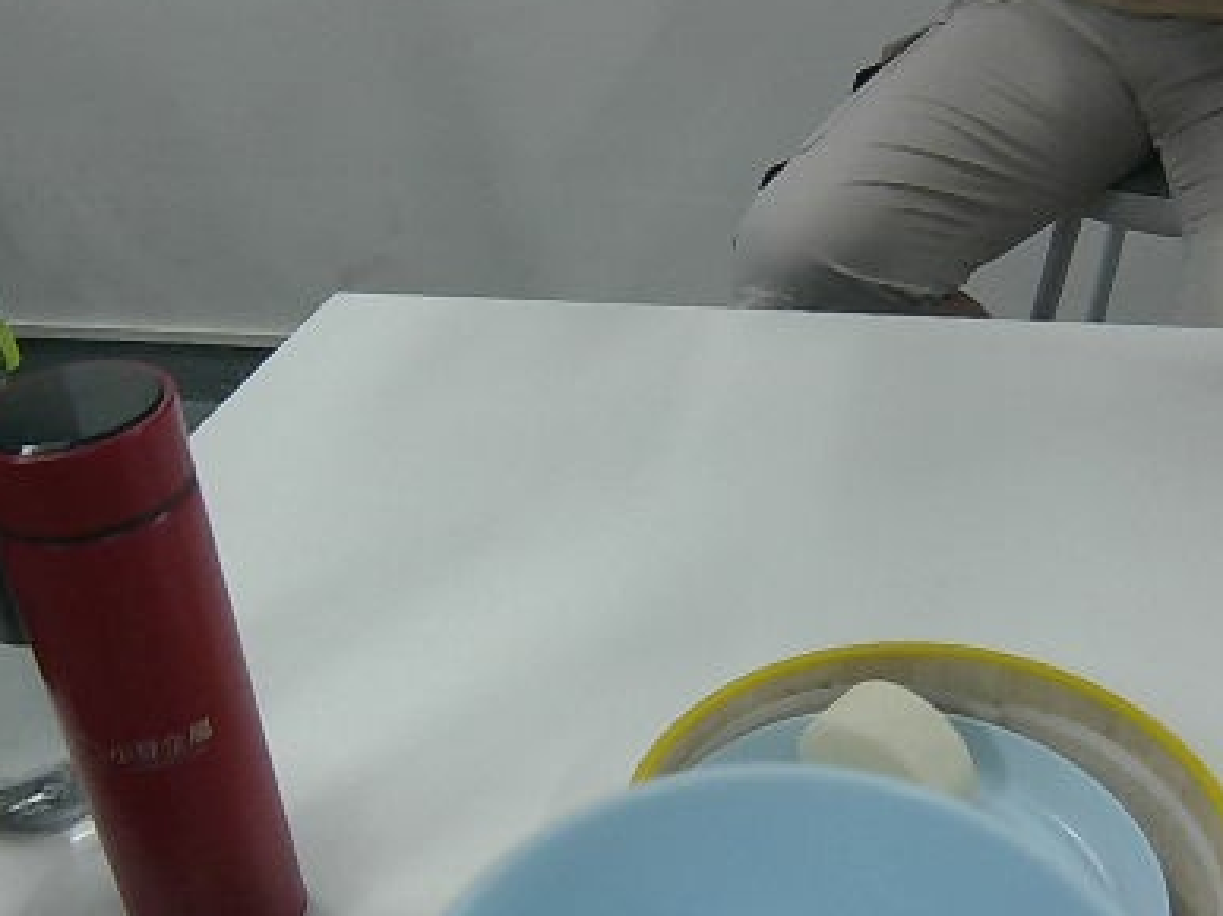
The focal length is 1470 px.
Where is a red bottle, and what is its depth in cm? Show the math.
Position in the image: (77, 450)
Edges: (51, 696), (237, 648)
Apparent span = √((237 − 51)² + (696 − 648)²) = 192 px
Real span ≈ 5.8 cm
Distance = focal length × real span ÷ apparent span = 1470 × 5.8 ÷ 192 = 44.4 cm
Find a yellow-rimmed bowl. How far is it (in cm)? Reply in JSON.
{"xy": [1050, 705], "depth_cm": 56.7}
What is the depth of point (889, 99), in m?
1.20
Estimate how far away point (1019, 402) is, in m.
0.89
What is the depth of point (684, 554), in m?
0.77
